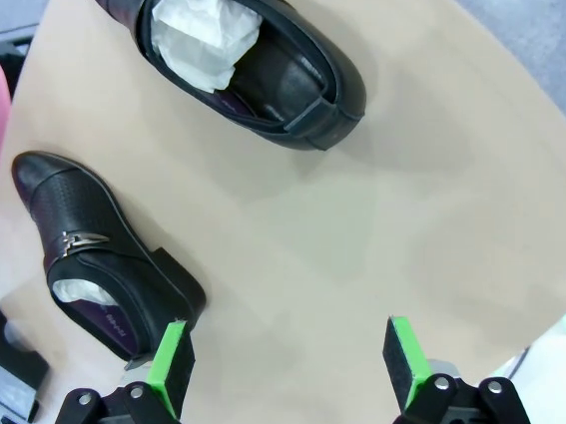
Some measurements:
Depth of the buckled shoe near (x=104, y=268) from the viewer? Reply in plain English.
The range from the camera to the buckled shoe near (x=104, y=268) is 26.9 cm.
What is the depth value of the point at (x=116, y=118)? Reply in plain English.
The depth at the point at (x=116, y=118) is 30.3 cm.
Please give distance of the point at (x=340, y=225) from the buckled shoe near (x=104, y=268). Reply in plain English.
The direct distance between the point at (x=340, y=225) and the buckled shoe near (x=104, y=268) works out to 19.4 cm.
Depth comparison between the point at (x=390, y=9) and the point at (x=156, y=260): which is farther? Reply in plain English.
Between the point at (x=390, y=9) and the point at (x=156, y=260), the object deeper in the scene is the point at (x=156, y=260).
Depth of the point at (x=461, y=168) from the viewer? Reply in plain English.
The point at (x=461, y=168) appears at a camera distance of 24.2 cm.
